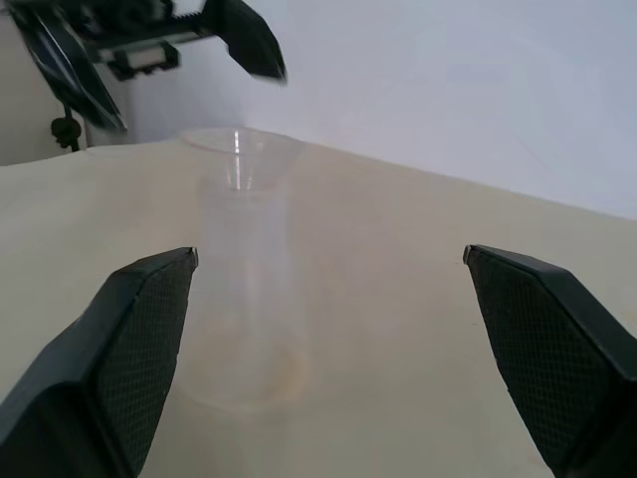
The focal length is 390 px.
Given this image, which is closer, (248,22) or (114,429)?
(114,429)

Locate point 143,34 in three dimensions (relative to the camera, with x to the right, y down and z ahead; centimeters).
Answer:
(-9.0, -10.8, 20.6)

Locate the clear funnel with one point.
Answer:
(239,143)

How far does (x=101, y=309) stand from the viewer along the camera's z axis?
0.064 metres

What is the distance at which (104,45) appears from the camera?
19.8 cm

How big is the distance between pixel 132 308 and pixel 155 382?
0.057 ft

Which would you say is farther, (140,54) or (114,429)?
(140,54)

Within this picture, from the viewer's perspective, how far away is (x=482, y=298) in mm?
93

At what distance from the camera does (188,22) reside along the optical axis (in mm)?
218

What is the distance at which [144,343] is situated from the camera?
0.069m

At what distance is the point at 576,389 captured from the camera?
0.062 meters

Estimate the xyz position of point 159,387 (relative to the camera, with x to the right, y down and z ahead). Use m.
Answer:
(-0.030, 0.029, 0.075)

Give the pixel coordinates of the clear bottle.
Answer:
[244, 319]

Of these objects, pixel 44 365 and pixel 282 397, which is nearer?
pixel 44 365

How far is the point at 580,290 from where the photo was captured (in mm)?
69

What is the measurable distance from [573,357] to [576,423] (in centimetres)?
1.1

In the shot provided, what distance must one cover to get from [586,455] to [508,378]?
2.0cm

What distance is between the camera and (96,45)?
0.646 ft

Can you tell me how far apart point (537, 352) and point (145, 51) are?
0.751ft
